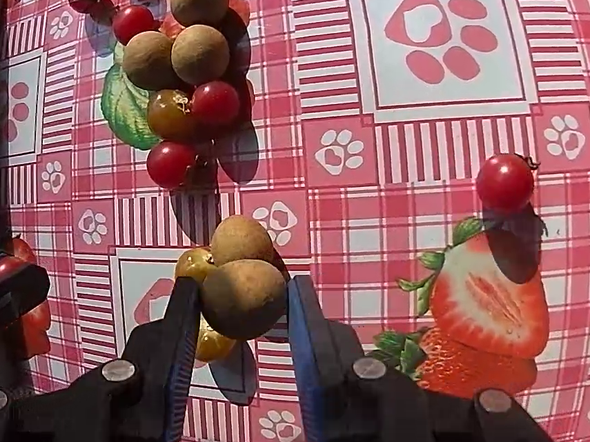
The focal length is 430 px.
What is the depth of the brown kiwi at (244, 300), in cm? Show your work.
True size ≈ 2.3 cm
Edges: (241, 259), (247, 338)
Size in pixels = √((247 - 241)² + (338 - 259)²) = 79 px
Depth = focal length · true size / size in pixels = 430 · 2.3 / 79 = 12.5 cm
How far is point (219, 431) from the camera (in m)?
0.176
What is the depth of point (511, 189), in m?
0.123
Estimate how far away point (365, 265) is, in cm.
15.9
